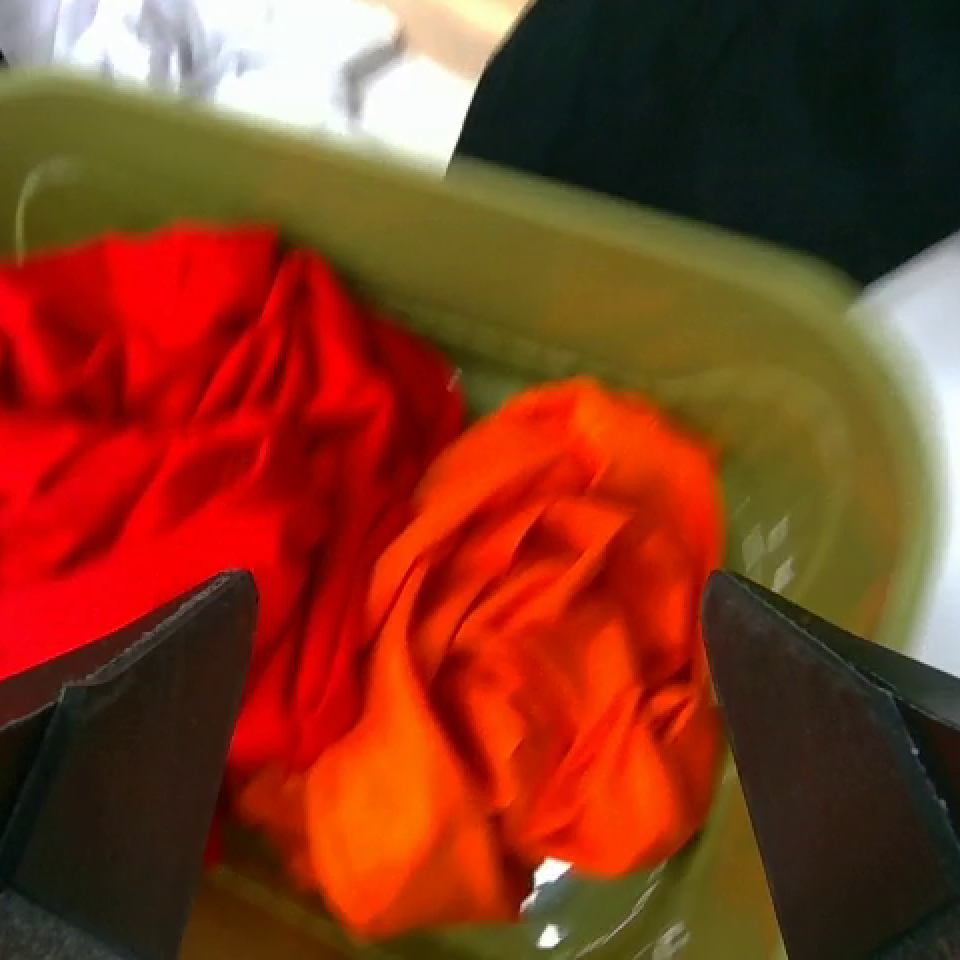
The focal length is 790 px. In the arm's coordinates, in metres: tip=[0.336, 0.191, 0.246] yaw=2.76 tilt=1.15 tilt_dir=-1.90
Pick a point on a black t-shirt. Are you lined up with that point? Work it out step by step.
Black t-shirt: at (799, 121)
Spot straight below the gripper: (525, 644)
Gap right in the picture ~ 0.116 m
Gap up in the picture ~ 0.209 m
Picture right, in the arm's axes = (cos(yaw), sin(yaw)) = (cos(2.76), sin(2.76)) = (-0.928, 0.372)
Picture up, in the arm's axes = (-sin(yaw), cos(yaw)) = (-0.372, -0.928)
Move = gap right * picture right + gap up * picture up = 0.116 * (-0.928, 0.372) + 0.209 * (-0.372, -0.928) = (-0.185, -0.151) m
Target = tip + move = (0.336, 0.191) + (-0.185, -0.151) = (0.151, 0.040) m
Distance to move = sqrt((-0.185)**2 + (-0.151)**2) = 0.239 m
Lined up (within 0.02 m)? 0.239 >= 0.02, so no
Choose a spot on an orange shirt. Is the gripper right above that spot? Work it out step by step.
Orange shirt: at (539, 601)
Spot straight below the gripper: (525, 644)
Gap right in the picture ~ 0.004 m
Gap up in the picture ~ 0.016 m
Picture right, in the arm's axes = (cos(yaw), sin(yaw)) = (cos(2.76), sin(2.76)) = (-0.928, 0.372)
Picture up, in the arm's axes = (-sin(yaw), cos(yaw)) = (-0.372, -0.928)
Move = gap right * picture right + gap up * picture up = 0.004 * (-0.928, 0.372) + 0.016 * (-0.372, -0.928) = (-0.010, -0.013) m
Target = tip + move = (0.336, 0.191) + (-0.010, -0.013) = (0.326, 0.178) m
Distance to move = sqrt((-0.010)**2 + (-0.013)**2) = 0.016 m
Lined up (within 0.02 m)? 0.016 < 0.02, so yes
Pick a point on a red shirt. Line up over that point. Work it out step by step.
Red shirt: at (139, 421)
Spot straight below the gripper: (525, 644)
Gap right in the picture ~ -0.132 m
Gap up in the picture ~ 0.076 m
Picture right, in the arm's axes = (cos(yaw), sin(yaw)) = (cos(2.76), sin(2.76)) = (-0.928, 0.372)
Picture up, in the arm's axes = (-sin(yaw), cos(yaw)) = (-0.372, -0.928)
Move = gap right * picture right + gap up * picture up = -0.132 * (-0.928, 0.372) + 0.076 * (-0.372, -0.928) = (0.094, -0.120) m
Target = tip + move = (0.336, 0.191) + (0.094, -0.120) = (0.430, 0.071) m
Distance to move = sqrt(0.094**2 + (-0.120)**2) = 0.152 m
Lined up to begin with (within 0.02 m)? 0.152 >= 0.02, so no
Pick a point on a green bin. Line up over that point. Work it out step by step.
Green bin: at (639, 241)
Spot straight below the gripper: (525, 644)
Gap right in the picture ~ 0.041 m
Gap up in the picture ~ 0.117 m
Picture right, in the arm's axes = (cos(yaw), sin(yaw)) = (cos(2.76), sin(2.76)) = (-0.928, 0.372)
Picture up, in the arm's axes = (-sin(yaw), cos(yaw)) = (-0.372, -0.928)
Move = gap right * picture right + gap up * picture up = 0.041 * (-0.928, 0.372) + 0.117 * (-0.372, -0.928) = (-0.082, -0.093) m
Target = tip + move = (0.336, 0.191) + (-0.082, -0.093) = (0.254, 0.098) m
Distance to move = sqrt((-0.082)**2 + (-0.093)**2) = 0.124 m
Lined up to begin with (within 0.02 m)? 0.124 >= 0.02, so no
